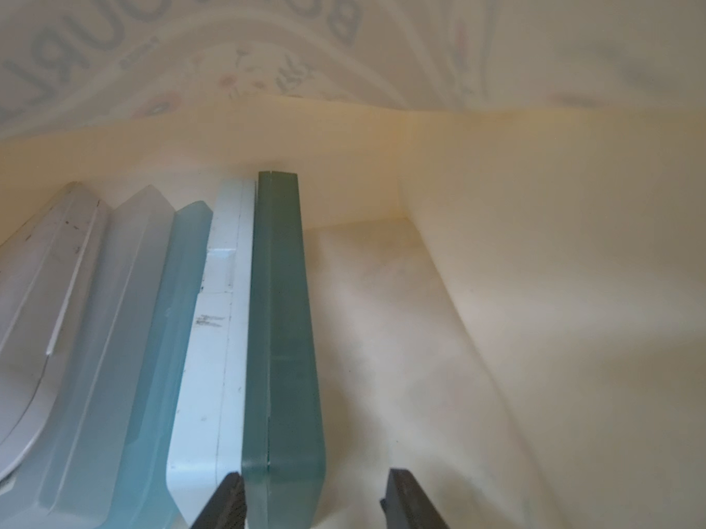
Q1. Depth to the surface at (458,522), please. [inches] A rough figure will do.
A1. About 6 in from the camera.

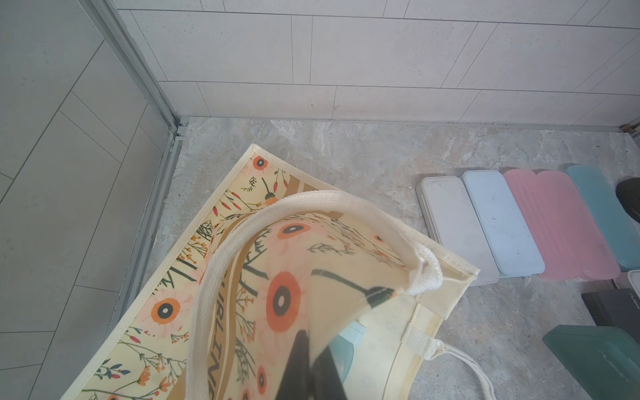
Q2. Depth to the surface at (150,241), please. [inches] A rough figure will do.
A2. About 17 in from the camera.

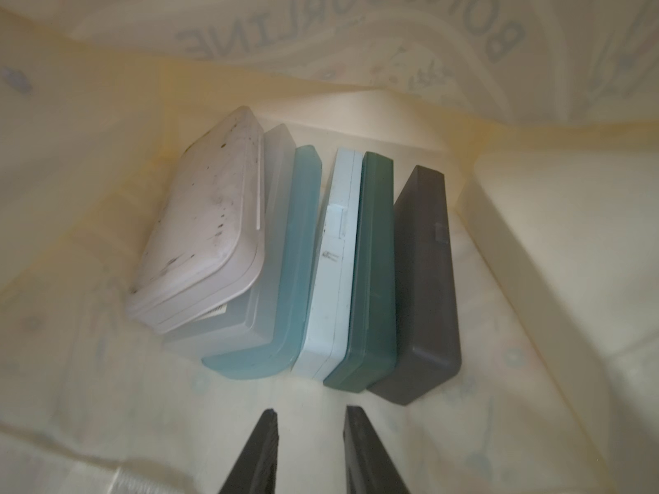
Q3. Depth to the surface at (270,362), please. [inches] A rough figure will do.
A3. About 7 in from the camera.

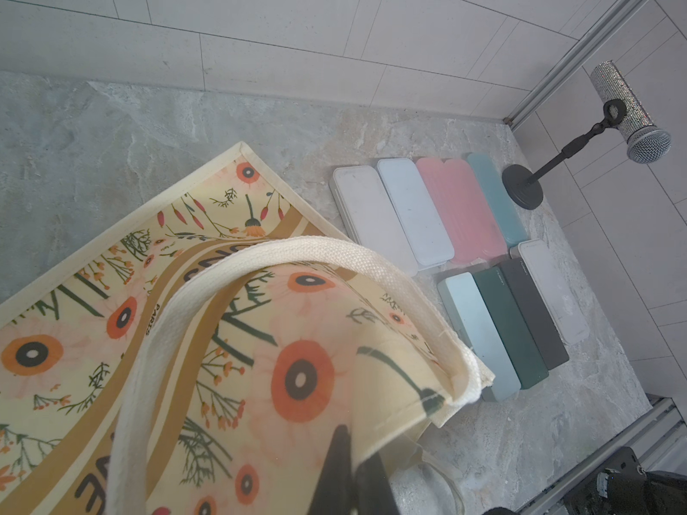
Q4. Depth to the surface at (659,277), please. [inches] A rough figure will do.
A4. About 23 in from the camera.

